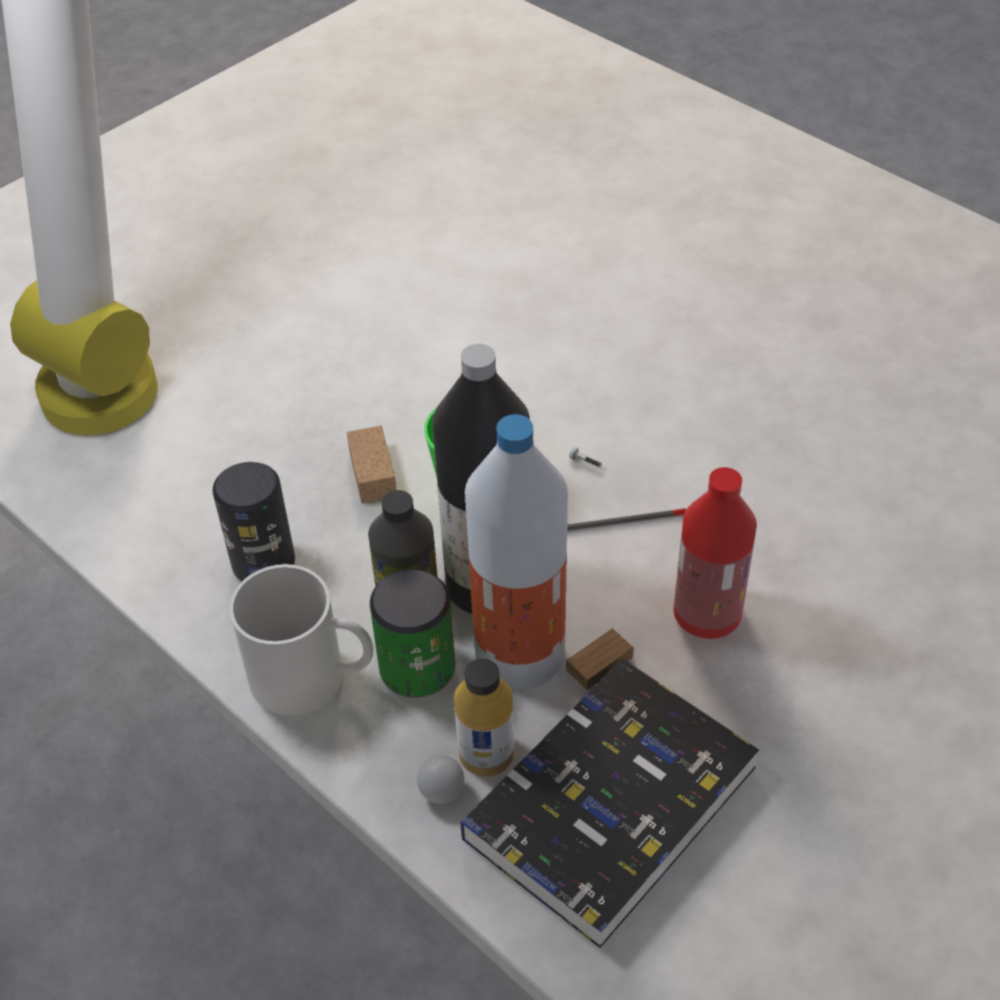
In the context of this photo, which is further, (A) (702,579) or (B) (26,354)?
(B) (26,354)

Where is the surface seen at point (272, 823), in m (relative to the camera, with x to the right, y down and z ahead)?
(-0.366, 0.520, 2.339)

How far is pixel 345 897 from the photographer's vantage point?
88.60 inches

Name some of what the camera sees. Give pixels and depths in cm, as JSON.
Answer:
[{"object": "block", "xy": [598, 658], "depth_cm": 138.9}]

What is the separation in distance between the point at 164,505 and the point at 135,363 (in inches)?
6.80

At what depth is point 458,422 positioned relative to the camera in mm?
1269

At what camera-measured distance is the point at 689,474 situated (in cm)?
156.9

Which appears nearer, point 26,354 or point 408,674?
point 408,674

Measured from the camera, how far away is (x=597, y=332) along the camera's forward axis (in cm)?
172.4

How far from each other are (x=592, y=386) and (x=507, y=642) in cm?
43.0

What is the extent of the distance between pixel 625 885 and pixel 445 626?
0.281 meters

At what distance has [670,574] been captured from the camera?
1.478m

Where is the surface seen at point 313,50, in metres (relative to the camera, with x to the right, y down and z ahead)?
(-0.276, -0.665, 2.152)

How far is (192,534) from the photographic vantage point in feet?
5.014

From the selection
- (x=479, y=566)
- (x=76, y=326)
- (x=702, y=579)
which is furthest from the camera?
(x=76, y=326)

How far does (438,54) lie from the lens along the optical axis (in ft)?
7.011

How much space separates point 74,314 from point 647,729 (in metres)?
0.744

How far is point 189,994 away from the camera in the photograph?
84.76 inches
